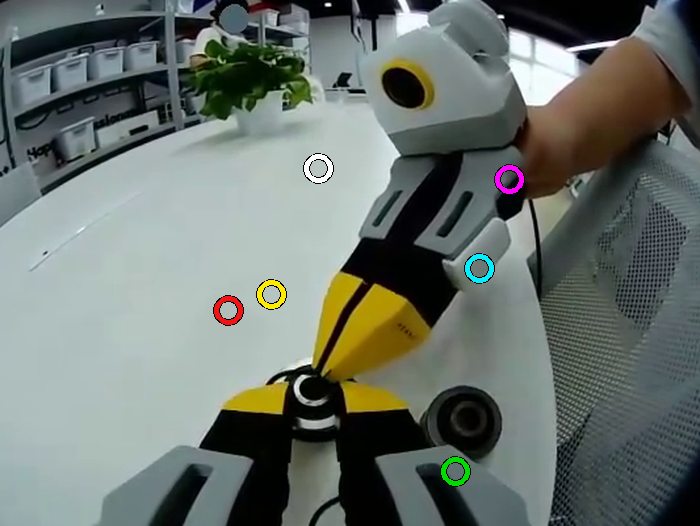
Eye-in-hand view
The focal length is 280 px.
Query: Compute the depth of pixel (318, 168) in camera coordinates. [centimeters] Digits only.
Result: 42.7
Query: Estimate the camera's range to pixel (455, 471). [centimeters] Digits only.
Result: 4.8
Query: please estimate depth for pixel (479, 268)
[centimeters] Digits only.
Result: 10.3
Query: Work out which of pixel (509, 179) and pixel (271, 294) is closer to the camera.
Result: pixel (509, 179)
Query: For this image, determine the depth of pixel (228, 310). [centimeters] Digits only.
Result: 18.3
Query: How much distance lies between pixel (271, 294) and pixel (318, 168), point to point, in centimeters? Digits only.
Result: 28.8
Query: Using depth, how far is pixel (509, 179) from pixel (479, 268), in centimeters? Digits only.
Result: 4.0
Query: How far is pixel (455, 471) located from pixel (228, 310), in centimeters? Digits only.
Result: 17.5
